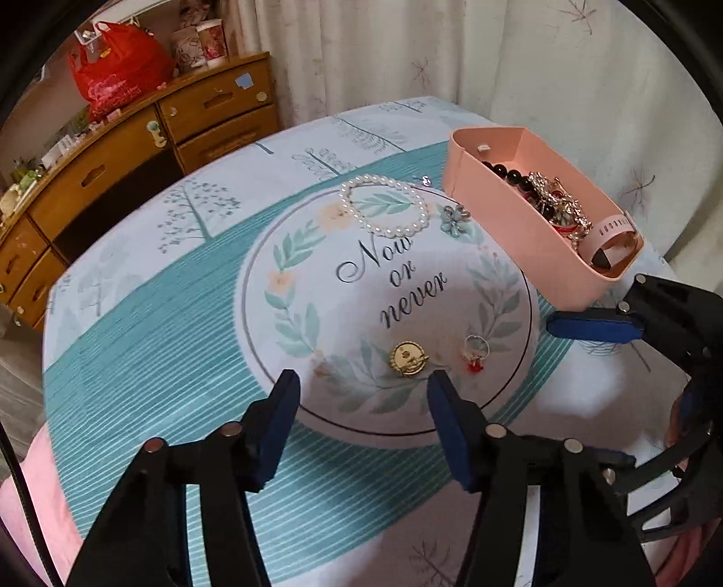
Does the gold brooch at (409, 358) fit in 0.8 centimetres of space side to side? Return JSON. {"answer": false}
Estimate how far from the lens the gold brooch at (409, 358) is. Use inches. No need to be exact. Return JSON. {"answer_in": 6}
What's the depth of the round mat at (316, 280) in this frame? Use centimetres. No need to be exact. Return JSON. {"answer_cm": 18}
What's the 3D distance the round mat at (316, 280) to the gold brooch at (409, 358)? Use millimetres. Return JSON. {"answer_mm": 77}
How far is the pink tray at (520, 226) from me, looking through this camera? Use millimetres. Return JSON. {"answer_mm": 165}
